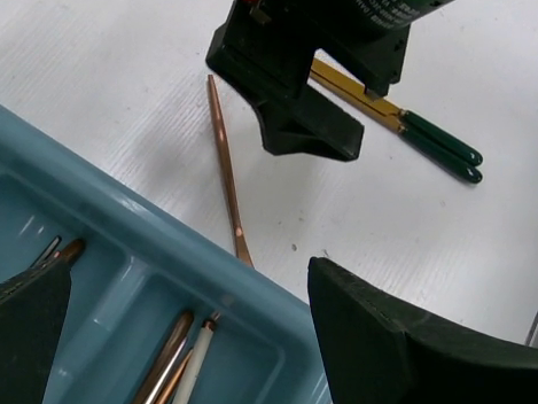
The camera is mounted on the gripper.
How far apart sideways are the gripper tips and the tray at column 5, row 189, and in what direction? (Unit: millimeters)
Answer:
Left: 128 millimeters
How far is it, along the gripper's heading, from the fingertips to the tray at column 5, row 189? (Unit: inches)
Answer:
About 4.9 inches
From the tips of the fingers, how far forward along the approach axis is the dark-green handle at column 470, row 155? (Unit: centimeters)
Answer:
About 20.8 centimeters
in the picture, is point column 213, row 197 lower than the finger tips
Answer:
No
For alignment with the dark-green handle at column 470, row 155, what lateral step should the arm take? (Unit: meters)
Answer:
Right: 0.243 meters
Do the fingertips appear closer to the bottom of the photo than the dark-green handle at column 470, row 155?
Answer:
Yes
